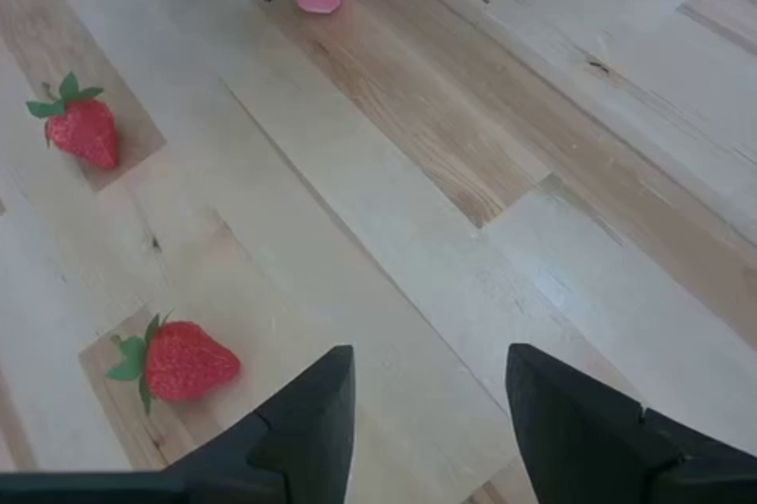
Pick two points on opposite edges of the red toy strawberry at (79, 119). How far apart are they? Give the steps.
Actual span ~ 3.7 cm
Edges: (63, 150), (96, 87)
Span in pixels = sqrt((96 - 63)**2 + (150 - 87)**2) = 71 px
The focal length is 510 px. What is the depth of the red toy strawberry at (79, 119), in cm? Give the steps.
Distance = focal length * actual span / span in pixels = 510 * 3.7 / 71 = 26.6 cm
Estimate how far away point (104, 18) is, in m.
0.32
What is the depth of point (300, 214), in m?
0.24
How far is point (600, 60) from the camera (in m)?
0.25
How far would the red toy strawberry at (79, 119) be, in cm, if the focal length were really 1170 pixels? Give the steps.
Distance = focal length * actual span / span in pixels = 1170 * 3.7 / 71 = 61.0 cm
